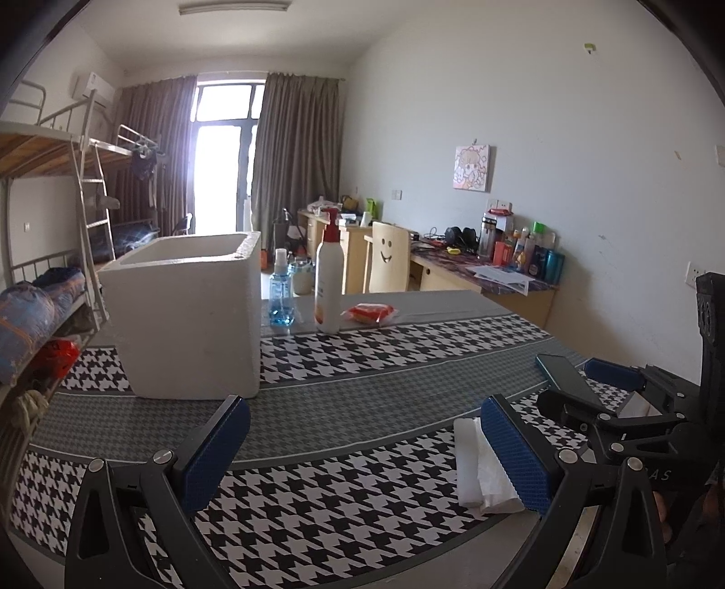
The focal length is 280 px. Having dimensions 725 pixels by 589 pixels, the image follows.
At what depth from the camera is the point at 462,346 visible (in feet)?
1.496

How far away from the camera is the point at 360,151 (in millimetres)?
2852

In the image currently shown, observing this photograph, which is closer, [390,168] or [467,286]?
[467,286]

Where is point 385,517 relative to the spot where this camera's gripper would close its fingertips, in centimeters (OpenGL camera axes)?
(1.7, -12.6, -4.9)

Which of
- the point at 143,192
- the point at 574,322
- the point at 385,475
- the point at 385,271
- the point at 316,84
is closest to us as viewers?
the point at 385,475

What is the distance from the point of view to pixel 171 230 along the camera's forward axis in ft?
9.370

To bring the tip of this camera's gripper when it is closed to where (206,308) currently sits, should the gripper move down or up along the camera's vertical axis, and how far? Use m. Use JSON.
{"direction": "up", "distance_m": 0.042}

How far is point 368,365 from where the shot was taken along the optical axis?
383 millimetres

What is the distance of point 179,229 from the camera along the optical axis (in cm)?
227.8

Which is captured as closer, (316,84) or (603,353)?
(603,353)

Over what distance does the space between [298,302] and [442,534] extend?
0.489 meters

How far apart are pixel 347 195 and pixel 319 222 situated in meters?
0.960

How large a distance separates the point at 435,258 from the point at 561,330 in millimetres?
699

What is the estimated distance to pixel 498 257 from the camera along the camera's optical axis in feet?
3.996

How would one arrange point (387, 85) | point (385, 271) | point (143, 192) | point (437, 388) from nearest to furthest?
point (437, 388), point (385, 271), point (387, 85), point (143, 192)

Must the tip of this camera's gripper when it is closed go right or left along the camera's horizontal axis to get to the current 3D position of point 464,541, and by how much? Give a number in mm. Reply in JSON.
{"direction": "right", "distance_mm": 79}

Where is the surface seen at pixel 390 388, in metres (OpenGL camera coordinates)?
(0.032, -0.091, -0.339)

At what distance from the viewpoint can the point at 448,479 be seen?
217 mm

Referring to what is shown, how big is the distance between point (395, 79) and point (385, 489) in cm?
305.6

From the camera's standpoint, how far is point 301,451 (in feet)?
0.773

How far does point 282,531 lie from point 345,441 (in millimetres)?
113

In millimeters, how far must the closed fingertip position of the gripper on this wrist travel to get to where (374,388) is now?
215

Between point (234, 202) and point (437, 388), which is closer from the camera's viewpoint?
point (437, 388)

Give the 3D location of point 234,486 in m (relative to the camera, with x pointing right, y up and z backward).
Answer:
(-0.111, -0.145, -0.185)

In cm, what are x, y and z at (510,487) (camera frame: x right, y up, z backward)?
(12.7, -15.0, -18.5)

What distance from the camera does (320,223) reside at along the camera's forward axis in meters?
2.622

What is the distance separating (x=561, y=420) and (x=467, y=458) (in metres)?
0.137
